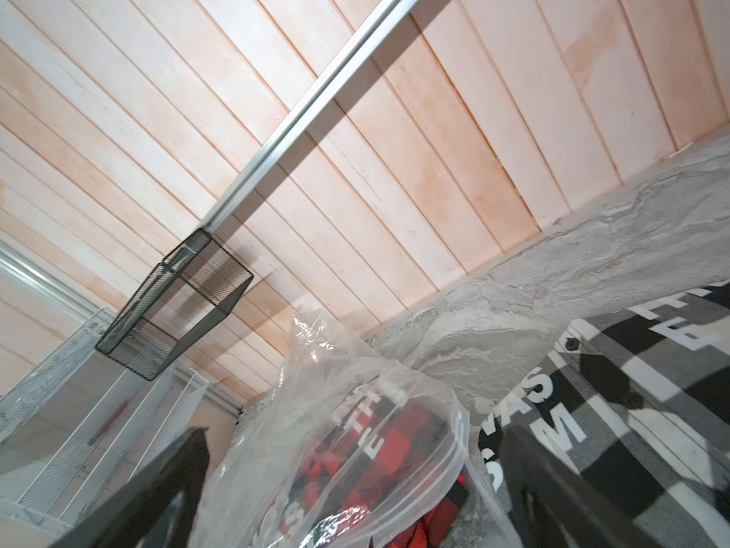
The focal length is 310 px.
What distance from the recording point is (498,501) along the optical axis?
311mm

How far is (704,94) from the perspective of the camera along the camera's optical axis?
0.375 m

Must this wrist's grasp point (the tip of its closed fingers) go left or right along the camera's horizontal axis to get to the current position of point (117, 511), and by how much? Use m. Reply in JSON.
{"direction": "left", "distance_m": 0.050}

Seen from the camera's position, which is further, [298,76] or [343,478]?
[298,76]

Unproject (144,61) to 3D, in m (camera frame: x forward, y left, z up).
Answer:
(0.458, 0.339, 0.304)

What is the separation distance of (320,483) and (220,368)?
553mm

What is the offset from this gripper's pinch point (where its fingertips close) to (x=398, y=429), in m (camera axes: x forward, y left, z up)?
(0.272, -0.041, -0.122)

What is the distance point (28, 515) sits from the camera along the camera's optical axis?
0.517 metres

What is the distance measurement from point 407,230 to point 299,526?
0.430 metres

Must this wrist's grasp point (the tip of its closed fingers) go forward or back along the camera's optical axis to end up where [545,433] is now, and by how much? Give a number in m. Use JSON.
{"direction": "forward", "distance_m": 0.210}

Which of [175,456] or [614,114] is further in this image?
[614,114]

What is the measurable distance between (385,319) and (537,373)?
35.4 cm

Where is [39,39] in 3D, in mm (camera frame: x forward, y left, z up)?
(456, 505, 338)

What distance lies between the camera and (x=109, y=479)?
0.614 meters

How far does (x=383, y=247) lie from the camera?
0.581 meters

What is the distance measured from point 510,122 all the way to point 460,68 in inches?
3.85

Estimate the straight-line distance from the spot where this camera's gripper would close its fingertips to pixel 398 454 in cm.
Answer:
29.0

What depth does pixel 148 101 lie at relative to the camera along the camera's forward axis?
1.598 ft

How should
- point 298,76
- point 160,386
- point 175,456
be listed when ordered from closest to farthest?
point 175,456 → point 298,76 → point 160,386

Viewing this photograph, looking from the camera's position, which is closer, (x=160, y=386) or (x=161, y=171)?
(x=161, y=171)

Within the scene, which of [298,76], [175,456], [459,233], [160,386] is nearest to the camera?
[175,456]

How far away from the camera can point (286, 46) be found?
42.7cm

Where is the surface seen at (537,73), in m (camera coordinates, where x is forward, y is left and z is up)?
(0.395, -0.221, 0.239)

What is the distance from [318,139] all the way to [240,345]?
52.7 cm

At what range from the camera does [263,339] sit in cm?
75.5

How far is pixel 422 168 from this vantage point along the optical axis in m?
0.489

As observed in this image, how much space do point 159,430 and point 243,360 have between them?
0.740 ft
